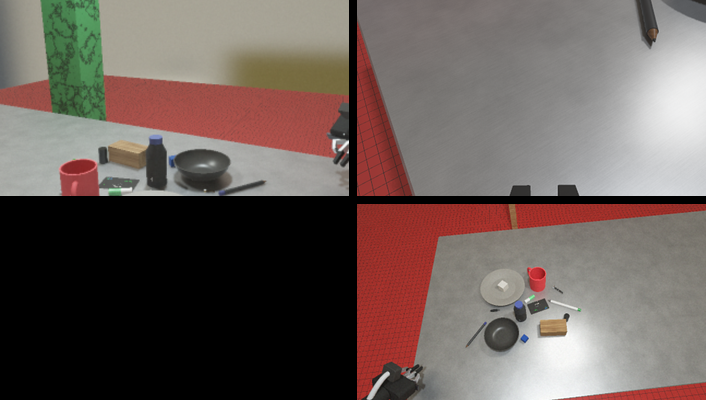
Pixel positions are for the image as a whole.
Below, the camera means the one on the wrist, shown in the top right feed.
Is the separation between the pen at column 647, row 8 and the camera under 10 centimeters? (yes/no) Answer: no
